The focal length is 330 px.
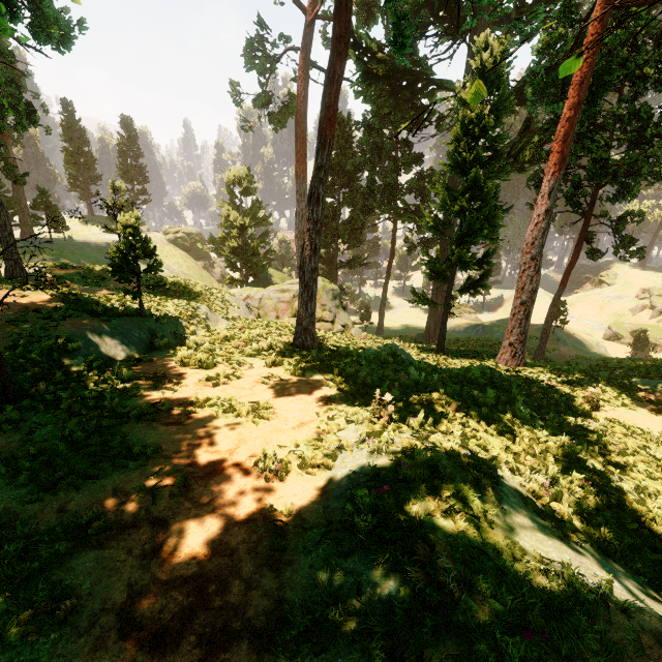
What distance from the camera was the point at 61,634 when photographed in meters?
3.23

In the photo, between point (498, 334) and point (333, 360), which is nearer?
point (333, 360)

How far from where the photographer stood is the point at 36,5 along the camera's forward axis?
14969mm

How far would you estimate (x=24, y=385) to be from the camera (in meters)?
7.88

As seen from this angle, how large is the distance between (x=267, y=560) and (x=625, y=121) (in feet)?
90.8

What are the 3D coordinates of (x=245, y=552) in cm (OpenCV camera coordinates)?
(-109, 283, 422)

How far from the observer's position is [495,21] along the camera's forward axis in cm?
3152

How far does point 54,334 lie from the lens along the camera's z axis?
31.1 ft

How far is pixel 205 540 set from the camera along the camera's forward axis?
436cm

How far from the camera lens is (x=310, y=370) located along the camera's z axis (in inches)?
411

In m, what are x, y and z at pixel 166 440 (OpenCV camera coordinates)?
(-3.24, 2.14, 6.49)

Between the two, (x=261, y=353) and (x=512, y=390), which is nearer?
(x=512, y=390)

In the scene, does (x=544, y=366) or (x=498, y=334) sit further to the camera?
(x=498, y=334)

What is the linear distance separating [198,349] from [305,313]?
13.8ft

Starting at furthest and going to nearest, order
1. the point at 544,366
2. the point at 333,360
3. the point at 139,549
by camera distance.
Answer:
the point at 544,366 → the point at 333,360 → the point at 139,549

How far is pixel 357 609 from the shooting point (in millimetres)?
3350

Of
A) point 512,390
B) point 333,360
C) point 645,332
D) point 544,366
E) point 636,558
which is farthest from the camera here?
point 645,332

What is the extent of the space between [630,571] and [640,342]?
47949mm

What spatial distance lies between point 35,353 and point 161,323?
13.9 feet

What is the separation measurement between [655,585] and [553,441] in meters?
3.29

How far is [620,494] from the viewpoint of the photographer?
6.21 m

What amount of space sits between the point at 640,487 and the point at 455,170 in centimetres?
1530

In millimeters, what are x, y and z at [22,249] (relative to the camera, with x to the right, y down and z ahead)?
(-32532, -8555, 34875)
